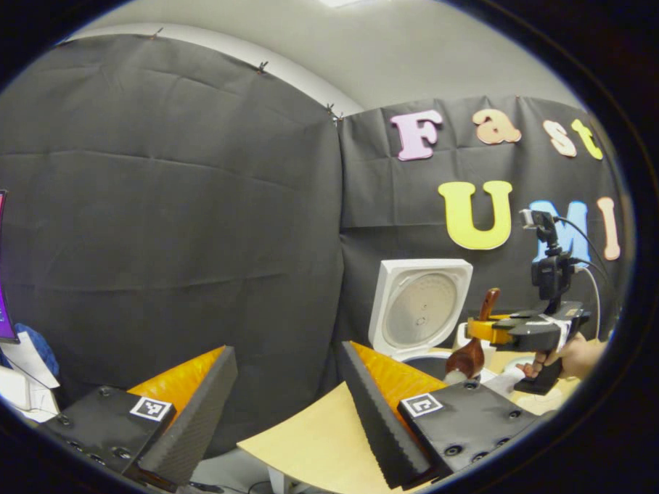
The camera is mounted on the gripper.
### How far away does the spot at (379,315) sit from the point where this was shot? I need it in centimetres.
48.4 cm

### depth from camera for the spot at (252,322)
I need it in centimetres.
79.1 cm

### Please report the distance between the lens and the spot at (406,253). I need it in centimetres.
106.0 cm

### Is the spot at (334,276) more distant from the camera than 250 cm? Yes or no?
No

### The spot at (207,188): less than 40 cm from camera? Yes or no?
No

